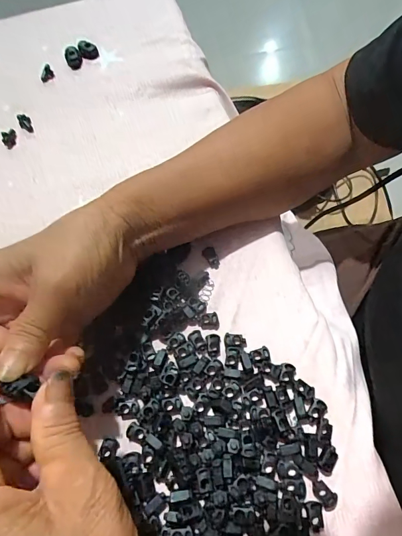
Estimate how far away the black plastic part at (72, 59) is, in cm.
41.0
